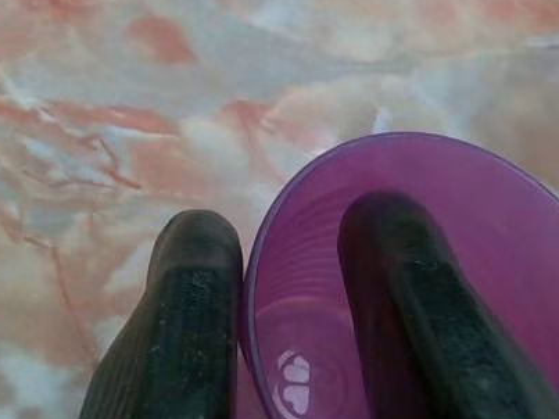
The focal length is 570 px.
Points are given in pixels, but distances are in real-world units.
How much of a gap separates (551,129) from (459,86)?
45 mm

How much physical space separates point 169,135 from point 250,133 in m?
0.030

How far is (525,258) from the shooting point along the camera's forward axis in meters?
0.126

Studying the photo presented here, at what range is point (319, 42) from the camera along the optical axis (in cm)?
23.8

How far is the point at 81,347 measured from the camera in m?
0.160

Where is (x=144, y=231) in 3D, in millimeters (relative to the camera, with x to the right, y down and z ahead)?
(-44, 7, 181)

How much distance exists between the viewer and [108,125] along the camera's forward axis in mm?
194

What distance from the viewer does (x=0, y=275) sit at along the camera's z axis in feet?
0.532

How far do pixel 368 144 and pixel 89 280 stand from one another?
0.100m

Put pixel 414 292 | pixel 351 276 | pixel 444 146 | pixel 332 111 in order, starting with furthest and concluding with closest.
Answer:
pixel 332 111 → pixel 444 146 → pixel 351 276 → pixel 414 292

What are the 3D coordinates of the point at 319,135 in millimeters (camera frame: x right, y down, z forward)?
(15, -29, 217)

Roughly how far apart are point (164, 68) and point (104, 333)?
0.336ft

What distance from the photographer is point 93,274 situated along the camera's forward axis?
6.70 inches

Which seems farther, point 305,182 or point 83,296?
point 83,296

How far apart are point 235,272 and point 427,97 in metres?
0.182

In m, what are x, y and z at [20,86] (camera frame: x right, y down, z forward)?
(-0.091, -0.043, 0.191)

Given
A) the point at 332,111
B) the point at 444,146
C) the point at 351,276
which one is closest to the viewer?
the point at 351,276

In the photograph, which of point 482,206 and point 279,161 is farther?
point 279,161

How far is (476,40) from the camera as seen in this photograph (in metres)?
0.266

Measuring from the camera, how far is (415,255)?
7.9 cm

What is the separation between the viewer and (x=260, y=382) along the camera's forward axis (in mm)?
75

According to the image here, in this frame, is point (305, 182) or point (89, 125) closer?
point (305, 182)

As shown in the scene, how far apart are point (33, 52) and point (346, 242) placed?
0.156 meters
